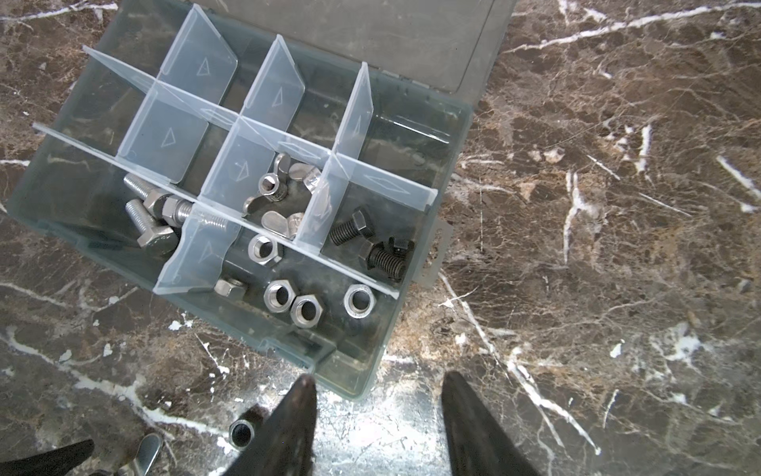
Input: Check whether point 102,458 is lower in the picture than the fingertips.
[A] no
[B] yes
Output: B
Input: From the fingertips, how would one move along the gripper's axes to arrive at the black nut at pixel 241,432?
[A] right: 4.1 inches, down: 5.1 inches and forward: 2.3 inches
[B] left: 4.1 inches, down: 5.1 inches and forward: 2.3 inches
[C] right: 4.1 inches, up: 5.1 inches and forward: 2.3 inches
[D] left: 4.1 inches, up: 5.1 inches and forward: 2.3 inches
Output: B
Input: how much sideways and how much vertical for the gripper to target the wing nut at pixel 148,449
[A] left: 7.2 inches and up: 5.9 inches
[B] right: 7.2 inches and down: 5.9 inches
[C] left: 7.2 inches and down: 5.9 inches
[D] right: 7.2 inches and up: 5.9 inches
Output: C
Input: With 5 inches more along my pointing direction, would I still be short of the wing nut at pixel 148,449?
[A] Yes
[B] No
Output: B
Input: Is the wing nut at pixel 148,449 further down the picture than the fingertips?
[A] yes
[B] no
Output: A
